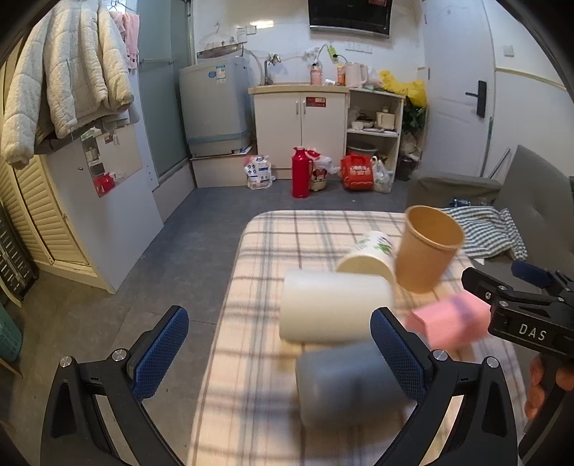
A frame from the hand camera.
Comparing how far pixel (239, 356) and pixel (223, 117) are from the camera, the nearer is pixel (239, 356).
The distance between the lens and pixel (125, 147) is 3.0 feet.
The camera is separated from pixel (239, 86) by 4.4 feet.
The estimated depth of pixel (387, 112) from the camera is 4.9 feet.
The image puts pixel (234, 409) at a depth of 0.5 feet.
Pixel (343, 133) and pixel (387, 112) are 1.8 feet apart.
